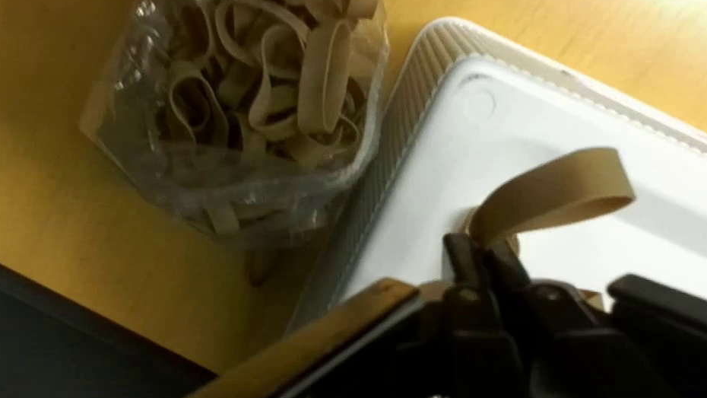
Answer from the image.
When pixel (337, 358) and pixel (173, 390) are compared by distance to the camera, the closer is pixel (337, 358).
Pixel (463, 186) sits 25.8 cm from the camera.
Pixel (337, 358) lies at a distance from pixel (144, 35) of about 22.6 cm.
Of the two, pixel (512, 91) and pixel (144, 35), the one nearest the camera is pixel (512, 91).
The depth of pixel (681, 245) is 26.3 cm.
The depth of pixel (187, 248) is 46.8 cm.
